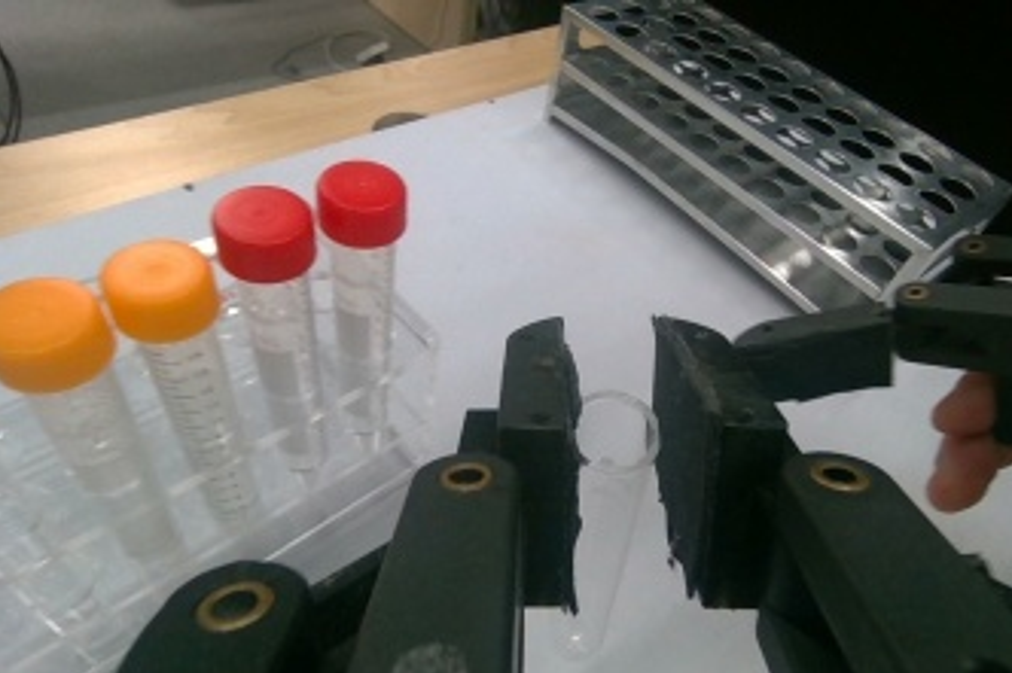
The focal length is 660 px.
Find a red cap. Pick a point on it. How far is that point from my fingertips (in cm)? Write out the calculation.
Where the fingertips would meet: at (600, 377), depth: about 11.2 cm
Red cap: at (361, 187), depth: about 15.4 cm
Forward = object depth - fingertip depth = 15.4 - 11.2 = 4.2 cm
Right of the fingertips: about -5.2 cm
Down from the fingertips: about -4.4 cm
Straight-line distance = sqrt(forward^2 + right^2 + down^2) = sqrt(4.2^2 + (-5.2)^2 + (-4.4)^2) = 8.0 cm
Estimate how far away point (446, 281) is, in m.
0.323
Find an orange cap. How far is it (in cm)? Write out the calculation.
Location: (41, 336)
Edges: (16, 285), (68, 388)
Size in pixels = sqrt((68 - 16)^2 + (388 - 285)^2) = 115 px
Actual size: about 2.1 cm
Distance from the camera = focal length * actual size / size in pixels = 660 * 2.1 / 115 = 12.1 cm
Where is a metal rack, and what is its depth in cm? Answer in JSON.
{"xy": [830, 193], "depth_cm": 31.2}
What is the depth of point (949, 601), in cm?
5.4
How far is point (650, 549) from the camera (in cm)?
25.0
